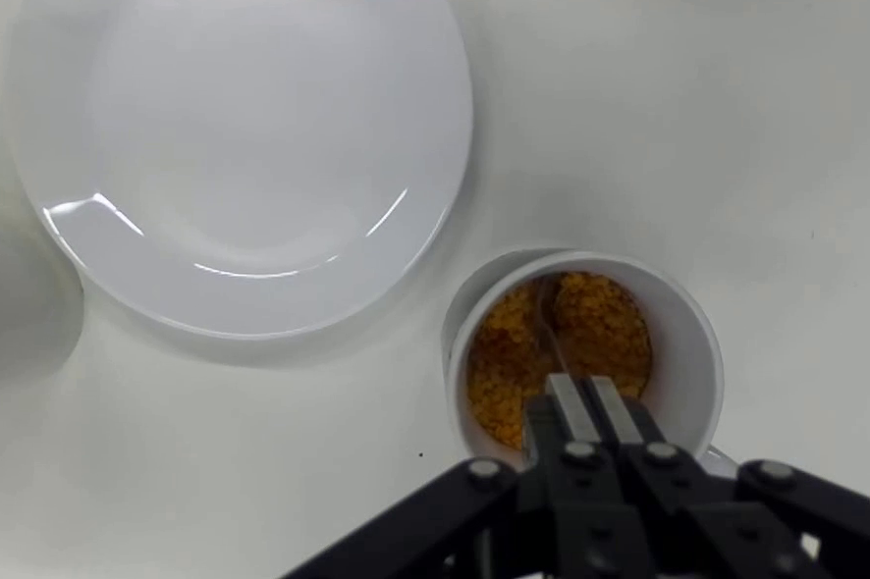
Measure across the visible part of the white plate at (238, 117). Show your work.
Physical span ≈ 18.6 cm
Edges: (17, 162), (465, 162)
Apparent span = 465 − 17 = 448 px
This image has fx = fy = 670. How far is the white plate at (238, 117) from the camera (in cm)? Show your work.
Depth = focal length × physical span / apparent span = 670 × 18.6 / 448 = 27.8 cm
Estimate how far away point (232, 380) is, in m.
0.308
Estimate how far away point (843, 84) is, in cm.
29.8
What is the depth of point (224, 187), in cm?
29.2
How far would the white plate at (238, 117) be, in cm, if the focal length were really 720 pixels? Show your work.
Depth = focal length × physical span / apparent span = 720 × 18.6 / 448 = 29.9 cm
